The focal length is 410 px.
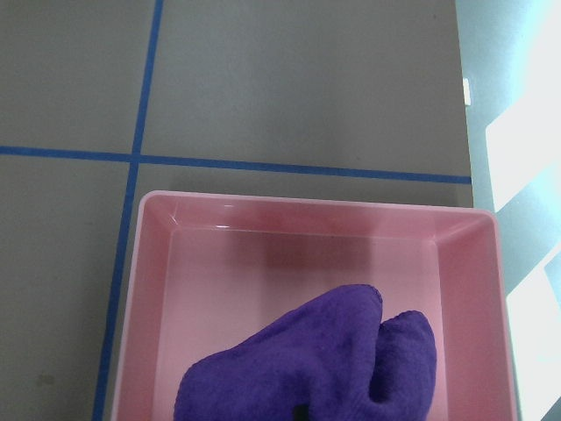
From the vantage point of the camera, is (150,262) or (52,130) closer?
(150,262)

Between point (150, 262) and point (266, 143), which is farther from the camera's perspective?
point (266, 143)

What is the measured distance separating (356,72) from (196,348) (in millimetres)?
383

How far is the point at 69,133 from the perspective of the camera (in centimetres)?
46.7

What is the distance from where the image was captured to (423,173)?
0.49m

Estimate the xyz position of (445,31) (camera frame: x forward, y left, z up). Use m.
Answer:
(0.552, -0.224, 0.243)

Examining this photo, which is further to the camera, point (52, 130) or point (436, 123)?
point (436, 123)

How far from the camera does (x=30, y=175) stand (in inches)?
17.77

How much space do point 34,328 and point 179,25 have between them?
1.280ft

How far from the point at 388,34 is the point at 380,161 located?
0.18 meters

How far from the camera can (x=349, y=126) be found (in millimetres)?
501

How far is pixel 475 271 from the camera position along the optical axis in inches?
15.70

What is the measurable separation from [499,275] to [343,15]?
15.11 inches

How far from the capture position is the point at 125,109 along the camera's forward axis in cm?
48.1

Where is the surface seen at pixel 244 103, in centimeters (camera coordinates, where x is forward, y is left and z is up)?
(49.7, 4.5, 13.0)

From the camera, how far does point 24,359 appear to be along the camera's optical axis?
40.4 cm

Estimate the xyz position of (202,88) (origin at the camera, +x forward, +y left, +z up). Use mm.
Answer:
(497, 97, 149)

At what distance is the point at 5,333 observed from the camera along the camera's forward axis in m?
0.41

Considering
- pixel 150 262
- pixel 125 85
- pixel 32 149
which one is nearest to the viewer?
pixel 150 262

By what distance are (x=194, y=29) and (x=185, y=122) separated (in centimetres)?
13.1

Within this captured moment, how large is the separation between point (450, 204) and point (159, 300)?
0.35m

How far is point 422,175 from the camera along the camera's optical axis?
1.618ft

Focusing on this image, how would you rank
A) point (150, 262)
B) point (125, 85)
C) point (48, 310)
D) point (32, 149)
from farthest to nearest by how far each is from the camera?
point (125, 85) → point (32, 149) → point (48, 310) → point (150, 262)
